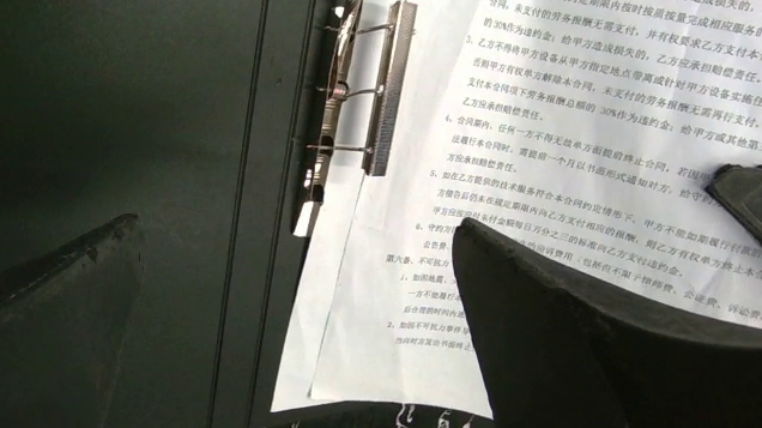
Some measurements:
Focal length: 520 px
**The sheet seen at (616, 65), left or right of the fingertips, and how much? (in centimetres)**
Right 13.7 cm.

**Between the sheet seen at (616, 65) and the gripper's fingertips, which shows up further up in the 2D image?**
The sheet seen at (616, 65).

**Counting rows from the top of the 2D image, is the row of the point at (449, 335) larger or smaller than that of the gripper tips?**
Larger.

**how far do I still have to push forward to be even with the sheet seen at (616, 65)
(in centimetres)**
9.4 cm.

